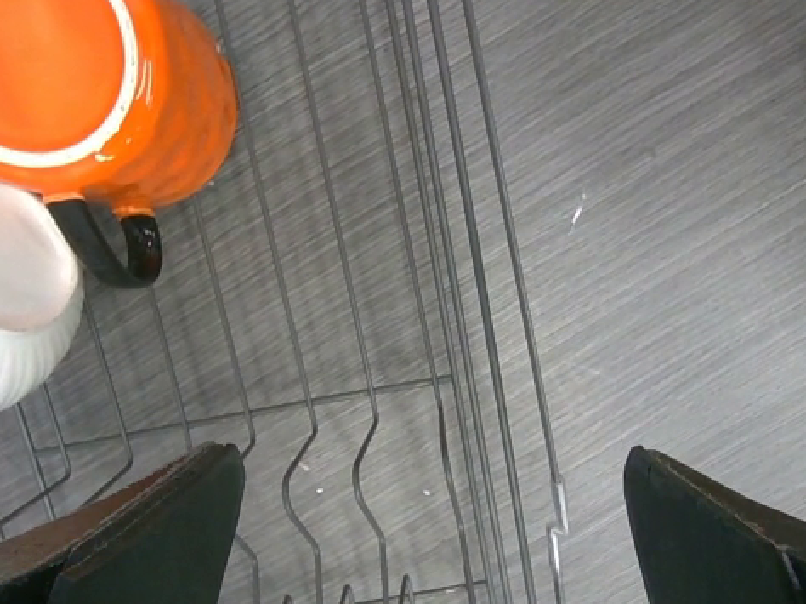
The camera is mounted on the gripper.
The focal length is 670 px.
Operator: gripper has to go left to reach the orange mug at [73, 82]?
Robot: yes
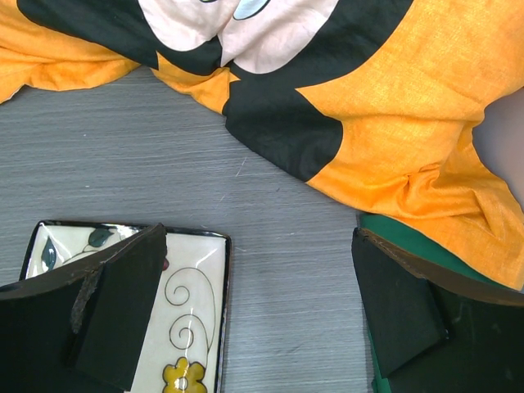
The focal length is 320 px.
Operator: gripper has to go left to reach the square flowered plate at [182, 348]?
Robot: yes
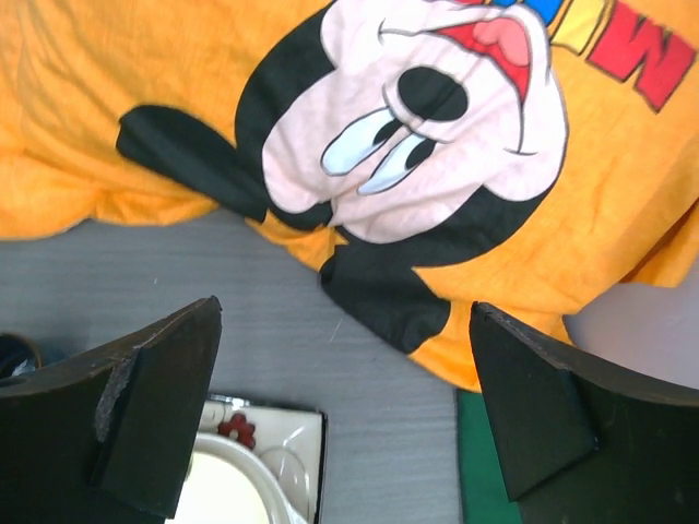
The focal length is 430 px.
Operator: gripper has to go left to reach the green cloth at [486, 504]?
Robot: no
